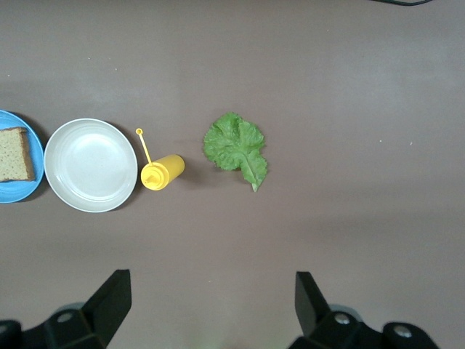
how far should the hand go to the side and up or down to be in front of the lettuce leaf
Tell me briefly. 1.3 cm right and 8.1 cm up, roughly.
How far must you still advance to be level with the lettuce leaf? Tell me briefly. 42.6 cm.
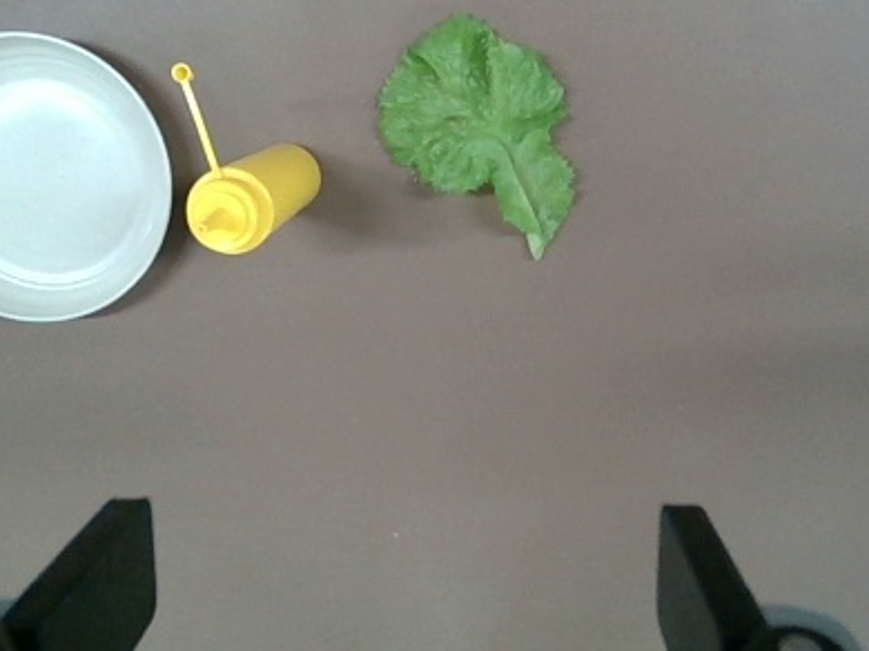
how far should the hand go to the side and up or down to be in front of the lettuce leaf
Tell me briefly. 1.6 cm right and 8.4 cm up, roughly.
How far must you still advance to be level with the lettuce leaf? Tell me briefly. 42.2 cm.
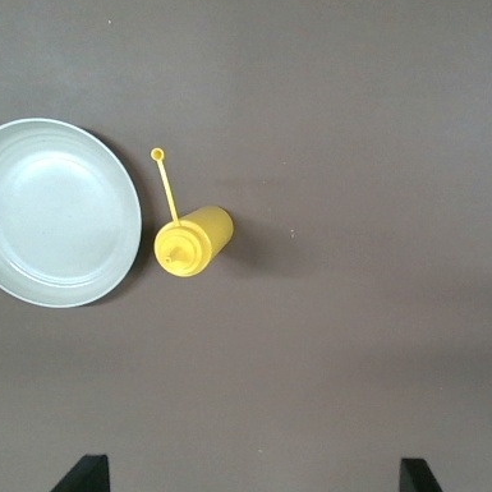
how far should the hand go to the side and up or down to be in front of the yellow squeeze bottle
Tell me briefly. 7.0 cm left and 6.9 cm up, roughly.
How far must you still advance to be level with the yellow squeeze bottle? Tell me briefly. 24.1 cm.
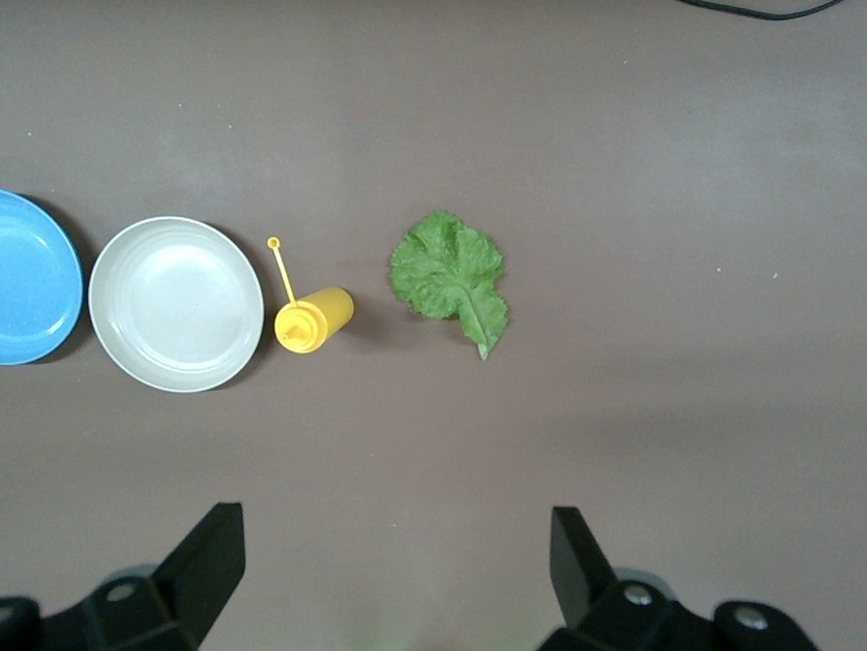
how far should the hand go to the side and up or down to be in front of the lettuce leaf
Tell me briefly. 2.6 cm right and 8.0 cm up, roughly.
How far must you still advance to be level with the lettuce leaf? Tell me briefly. 42.5 cm.
